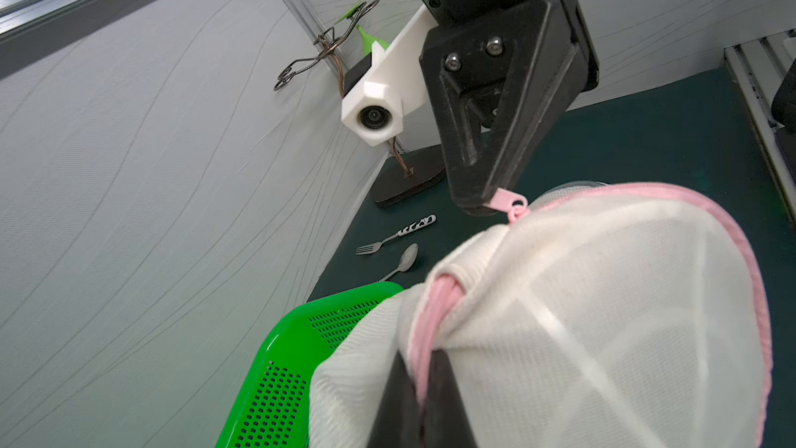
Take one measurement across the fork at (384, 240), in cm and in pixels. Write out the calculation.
Physical size: about 18.3 cm
Edge pixels: (356, 254), (436, 218)
Size in pixels = sqrt((436 - 356)^2 + (254 - 218)^2) = 88 px
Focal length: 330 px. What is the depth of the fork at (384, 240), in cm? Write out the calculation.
Depth = focal length * physical size / size in pixels = 330 * 18.3 / 88 = 68.6 cm
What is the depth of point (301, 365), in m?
0.503
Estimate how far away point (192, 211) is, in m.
0.562
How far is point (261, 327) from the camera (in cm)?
62.6
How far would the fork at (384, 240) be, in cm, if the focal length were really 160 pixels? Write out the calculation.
Depth = focal length * physical size / size in pixels = 160 * 18.3 / 88 = 33.3 cm
